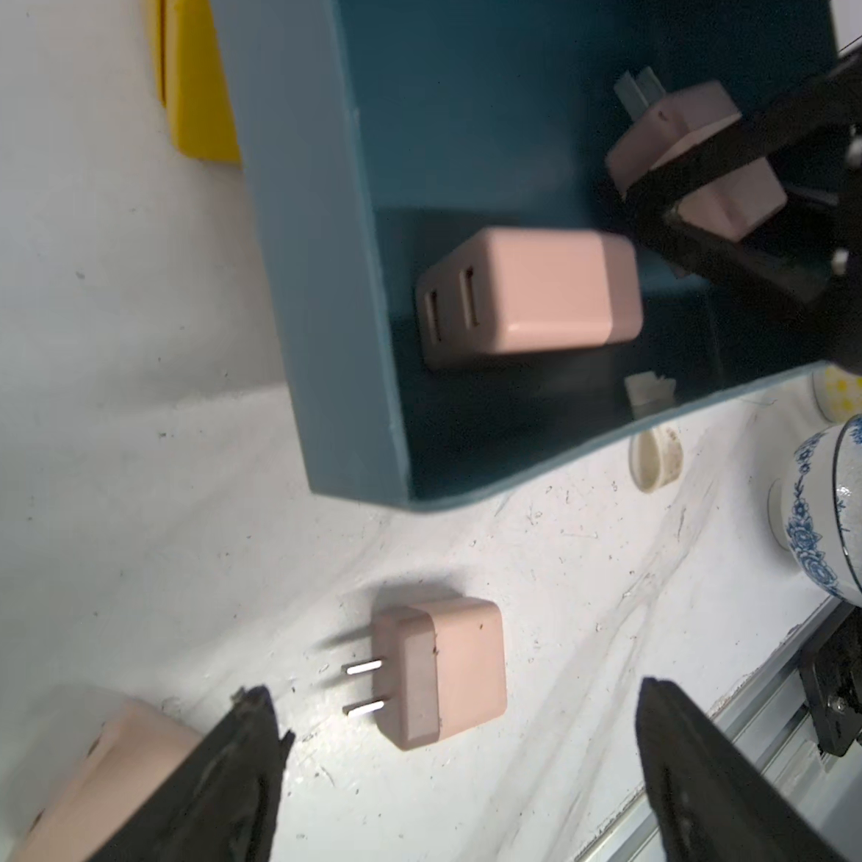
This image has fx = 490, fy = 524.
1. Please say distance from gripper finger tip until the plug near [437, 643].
86mm
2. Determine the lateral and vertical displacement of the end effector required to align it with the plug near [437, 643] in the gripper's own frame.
left: 2mm / down: 59mm
